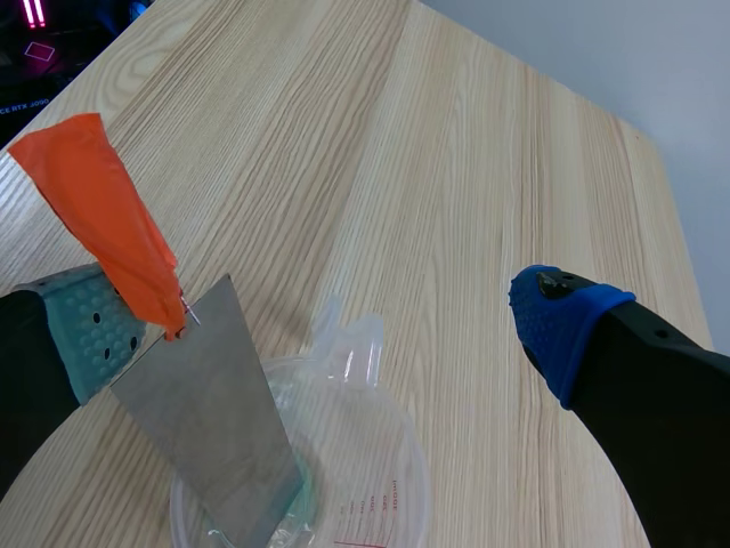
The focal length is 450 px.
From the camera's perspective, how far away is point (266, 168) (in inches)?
12.87

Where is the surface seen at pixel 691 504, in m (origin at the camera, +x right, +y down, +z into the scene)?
(0.048, 0.035, 0.066)

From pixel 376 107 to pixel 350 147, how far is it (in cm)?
6.5

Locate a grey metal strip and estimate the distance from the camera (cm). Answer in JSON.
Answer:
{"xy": [218, 422], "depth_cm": 14.4}

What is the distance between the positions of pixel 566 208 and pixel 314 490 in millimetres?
365

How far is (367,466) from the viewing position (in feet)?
0.83

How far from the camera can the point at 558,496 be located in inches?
11.55

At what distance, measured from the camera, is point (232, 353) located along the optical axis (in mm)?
141

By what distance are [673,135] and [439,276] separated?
471 mm

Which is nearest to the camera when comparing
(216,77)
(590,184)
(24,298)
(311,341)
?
(24,298)

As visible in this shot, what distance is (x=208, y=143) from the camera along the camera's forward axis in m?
0.32

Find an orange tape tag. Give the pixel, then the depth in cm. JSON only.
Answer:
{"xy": [110, 218], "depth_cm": 8.8}

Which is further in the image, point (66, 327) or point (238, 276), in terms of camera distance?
point (238, 276)

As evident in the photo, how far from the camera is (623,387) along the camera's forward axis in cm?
7.9

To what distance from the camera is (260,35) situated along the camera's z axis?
394 millimetres

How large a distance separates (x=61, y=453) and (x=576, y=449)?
314 mm

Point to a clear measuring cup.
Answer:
[342, 502]

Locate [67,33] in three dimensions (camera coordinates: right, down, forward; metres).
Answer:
(-0.609, -0.477, 0.883)

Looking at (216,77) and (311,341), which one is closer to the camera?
(311,341)

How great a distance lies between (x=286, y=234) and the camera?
0.31m
